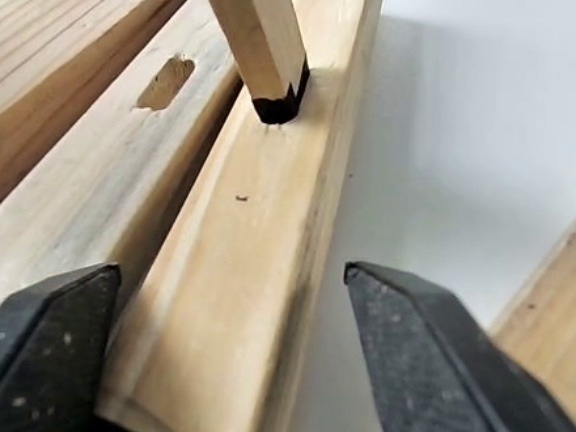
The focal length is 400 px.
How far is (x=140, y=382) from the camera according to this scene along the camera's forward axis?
0.073 meters

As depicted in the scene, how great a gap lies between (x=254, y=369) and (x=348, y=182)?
7.9 cm

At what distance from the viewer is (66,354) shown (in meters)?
0.066

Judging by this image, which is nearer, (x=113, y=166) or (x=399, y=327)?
(x=399, y=327)

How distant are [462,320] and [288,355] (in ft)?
0.111

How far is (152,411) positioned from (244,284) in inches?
1.22

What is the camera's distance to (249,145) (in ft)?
0.363

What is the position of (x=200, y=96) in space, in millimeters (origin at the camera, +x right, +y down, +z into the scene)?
(-26, -36, 121)

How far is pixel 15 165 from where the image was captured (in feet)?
0.365

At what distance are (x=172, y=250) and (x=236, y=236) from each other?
1.6 centimetres

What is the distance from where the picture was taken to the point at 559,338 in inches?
3.77

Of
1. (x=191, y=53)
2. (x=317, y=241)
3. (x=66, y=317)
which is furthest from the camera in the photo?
(x=191, y=53)

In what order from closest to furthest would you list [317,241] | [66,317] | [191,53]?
[66,317], [317,241], [191,53]

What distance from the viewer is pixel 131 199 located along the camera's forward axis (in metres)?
0.100

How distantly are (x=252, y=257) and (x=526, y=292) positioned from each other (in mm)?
69

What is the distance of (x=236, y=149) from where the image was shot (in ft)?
0.359

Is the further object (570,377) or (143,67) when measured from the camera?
(143,67)

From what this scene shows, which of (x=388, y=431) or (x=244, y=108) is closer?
(x=388, y=431)

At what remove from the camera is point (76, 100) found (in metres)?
0.127

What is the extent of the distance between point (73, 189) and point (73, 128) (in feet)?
0.080

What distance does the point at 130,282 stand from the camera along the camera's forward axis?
9.2 cm

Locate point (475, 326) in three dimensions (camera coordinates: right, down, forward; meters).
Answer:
(0.030, 0.018, 0.065)

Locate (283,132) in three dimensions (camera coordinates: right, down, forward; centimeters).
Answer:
(-0.2, -2.3, 11.3)
